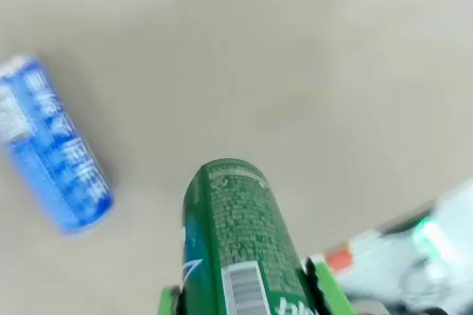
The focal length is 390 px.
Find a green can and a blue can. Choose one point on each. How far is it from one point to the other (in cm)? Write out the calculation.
Green can: pixel (237, 269), depth ≈ 12.7 cm
Blue can: pixel (46, 143), depth ≈ 24.0 cm
Difference across the image ≈ 13.5 cm
Depth difference = 24.0 - 12.7 = 11.3 cm
Straight-line distance = √(difference across the image² + depth difference²) = √(13.5² + 11.3²) = 17.6 cm
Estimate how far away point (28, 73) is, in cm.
21.9
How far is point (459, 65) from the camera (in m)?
0.296
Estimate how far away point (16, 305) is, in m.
0.385
